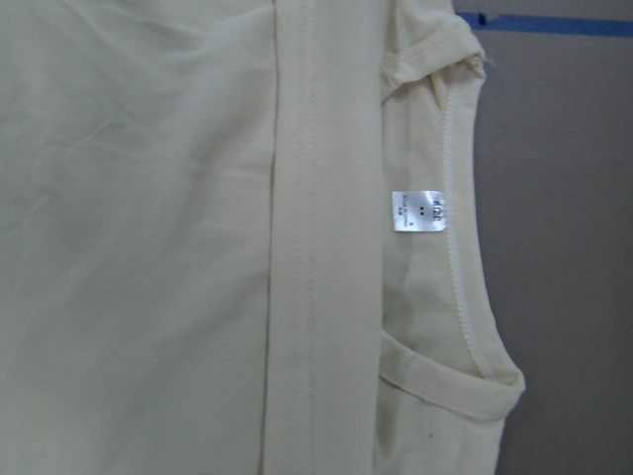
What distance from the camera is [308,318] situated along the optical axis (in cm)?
21.2

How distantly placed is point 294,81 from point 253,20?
42mm

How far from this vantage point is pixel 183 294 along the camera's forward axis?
0.700ft

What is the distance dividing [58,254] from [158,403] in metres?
0.083

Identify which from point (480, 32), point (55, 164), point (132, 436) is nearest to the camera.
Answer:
point (132, 436)

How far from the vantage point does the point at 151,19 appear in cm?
23.6

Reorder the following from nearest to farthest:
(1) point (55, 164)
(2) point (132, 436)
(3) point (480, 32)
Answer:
(2) point (132, 436) < (1) point (55, 164) < (3) point (480, 32)

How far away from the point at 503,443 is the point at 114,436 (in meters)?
0.176

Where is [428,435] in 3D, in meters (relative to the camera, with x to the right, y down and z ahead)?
(0.050, 0.090, 0.207)

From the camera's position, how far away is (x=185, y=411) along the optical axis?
0.204m

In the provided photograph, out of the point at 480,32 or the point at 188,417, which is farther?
the point at 480,32

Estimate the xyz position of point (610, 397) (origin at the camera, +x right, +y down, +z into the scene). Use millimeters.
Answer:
(139, 76, 216)

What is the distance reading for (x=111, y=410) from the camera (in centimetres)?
20.2

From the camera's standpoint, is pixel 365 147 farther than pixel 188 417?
Yes

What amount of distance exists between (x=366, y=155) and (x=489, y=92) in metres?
0.078

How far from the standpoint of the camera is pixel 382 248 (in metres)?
0.220

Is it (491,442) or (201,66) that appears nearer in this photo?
(491,442)

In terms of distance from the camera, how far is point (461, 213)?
0.228 m

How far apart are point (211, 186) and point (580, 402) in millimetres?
203

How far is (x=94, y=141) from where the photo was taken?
0.735 feet

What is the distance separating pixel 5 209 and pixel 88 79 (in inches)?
2.94

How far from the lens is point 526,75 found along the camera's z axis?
0.245 meters

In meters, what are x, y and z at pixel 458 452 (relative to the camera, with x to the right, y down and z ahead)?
(0.063, 0.098, 0.206)
